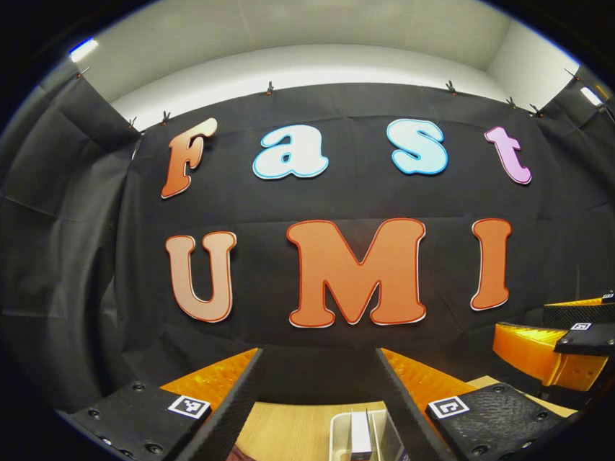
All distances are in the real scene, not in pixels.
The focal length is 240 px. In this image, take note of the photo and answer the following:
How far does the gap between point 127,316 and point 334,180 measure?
925mm

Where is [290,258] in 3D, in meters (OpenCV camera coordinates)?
(-0.045, 0.084, 0.611)

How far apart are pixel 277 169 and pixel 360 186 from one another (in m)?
0.249

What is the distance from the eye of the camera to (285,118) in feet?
2.263

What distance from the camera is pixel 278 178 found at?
25.66 inches

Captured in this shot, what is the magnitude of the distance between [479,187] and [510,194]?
14.1cm

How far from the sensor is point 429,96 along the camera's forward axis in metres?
0.632

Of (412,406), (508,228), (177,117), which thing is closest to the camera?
(412,406)

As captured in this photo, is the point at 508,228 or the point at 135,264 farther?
the point at 135,264

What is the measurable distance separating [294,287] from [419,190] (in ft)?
1.529

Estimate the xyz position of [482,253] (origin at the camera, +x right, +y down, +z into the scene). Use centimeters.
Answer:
(50.0, 6.6, 51.8)

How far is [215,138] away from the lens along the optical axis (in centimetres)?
71.7

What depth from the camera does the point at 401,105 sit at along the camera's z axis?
643mm

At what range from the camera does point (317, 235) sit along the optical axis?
1.977 ft

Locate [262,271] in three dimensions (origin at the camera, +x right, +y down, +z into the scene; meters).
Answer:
(-0.124, 0.126, 0.619)

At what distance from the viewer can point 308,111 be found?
26.80 inches

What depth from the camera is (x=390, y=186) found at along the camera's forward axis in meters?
0.600

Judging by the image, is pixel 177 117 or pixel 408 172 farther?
pixel 177 117

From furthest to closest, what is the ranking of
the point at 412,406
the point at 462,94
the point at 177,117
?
the point at 177,117 > the point at 462,94 > the point at 412,406

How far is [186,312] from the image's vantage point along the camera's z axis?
656 mm

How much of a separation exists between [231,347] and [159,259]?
42.7 cm

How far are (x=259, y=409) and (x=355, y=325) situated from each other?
0.522 meters
